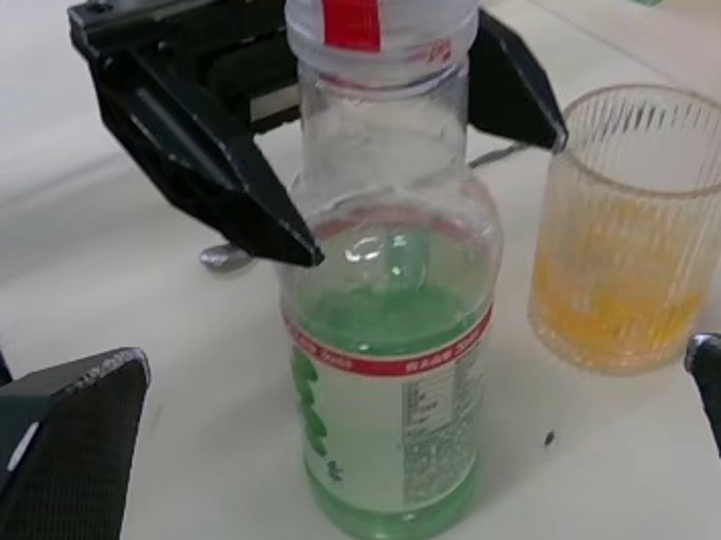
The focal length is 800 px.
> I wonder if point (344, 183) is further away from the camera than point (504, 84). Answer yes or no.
no
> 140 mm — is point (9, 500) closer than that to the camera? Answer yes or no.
yes
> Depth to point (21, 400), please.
~75 mm
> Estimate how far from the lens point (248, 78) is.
~223 mm
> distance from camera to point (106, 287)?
~366 mm
